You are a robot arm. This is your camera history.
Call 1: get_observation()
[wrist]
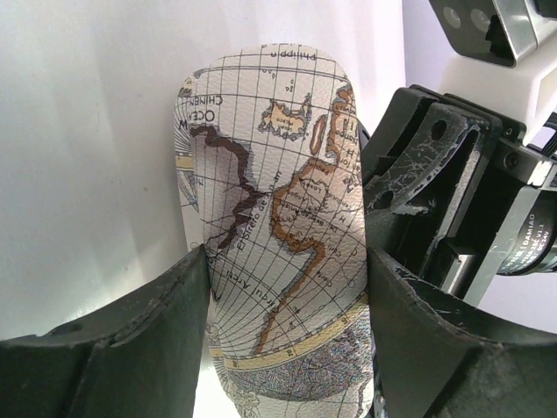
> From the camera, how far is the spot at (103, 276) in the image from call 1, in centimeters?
14.2 cm
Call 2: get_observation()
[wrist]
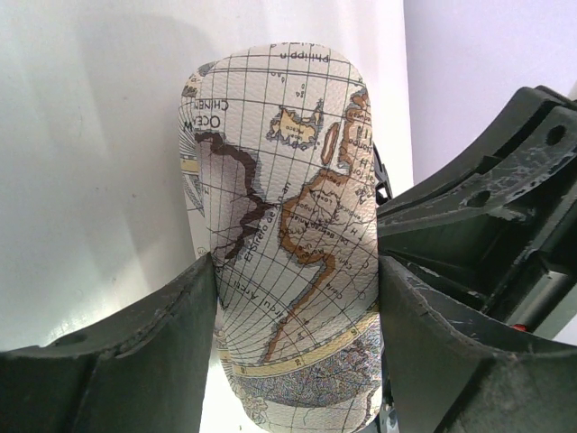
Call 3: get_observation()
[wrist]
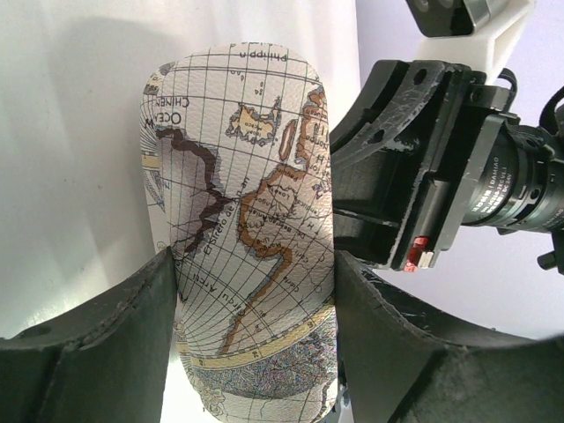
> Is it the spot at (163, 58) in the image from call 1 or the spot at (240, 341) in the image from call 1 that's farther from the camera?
The spot at (163, 58) in the image from call 1
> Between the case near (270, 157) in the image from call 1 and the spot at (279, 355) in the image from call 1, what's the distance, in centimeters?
7.2 cm
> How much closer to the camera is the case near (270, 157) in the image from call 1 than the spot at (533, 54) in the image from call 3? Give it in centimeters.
48.3 cm
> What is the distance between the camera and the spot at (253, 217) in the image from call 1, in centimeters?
12.8 cm
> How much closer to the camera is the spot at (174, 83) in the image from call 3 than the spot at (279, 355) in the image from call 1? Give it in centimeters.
2.0 cm
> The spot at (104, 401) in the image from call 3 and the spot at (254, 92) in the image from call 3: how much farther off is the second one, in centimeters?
4.5 cm
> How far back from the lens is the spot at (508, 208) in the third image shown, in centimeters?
20.3 cm
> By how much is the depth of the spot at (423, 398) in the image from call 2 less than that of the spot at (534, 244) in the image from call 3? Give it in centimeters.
61.1 cm
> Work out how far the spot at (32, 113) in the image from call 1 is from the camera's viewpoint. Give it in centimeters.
12.1 cm
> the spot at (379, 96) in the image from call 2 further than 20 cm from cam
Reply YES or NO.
YES
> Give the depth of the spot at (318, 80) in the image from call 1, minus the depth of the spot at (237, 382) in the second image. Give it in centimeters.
-3.1 cm
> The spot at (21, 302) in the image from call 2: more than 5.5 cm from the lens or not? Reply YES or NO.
YES
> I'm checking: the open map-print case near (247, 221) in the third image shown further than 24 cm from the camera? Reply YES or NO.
NO
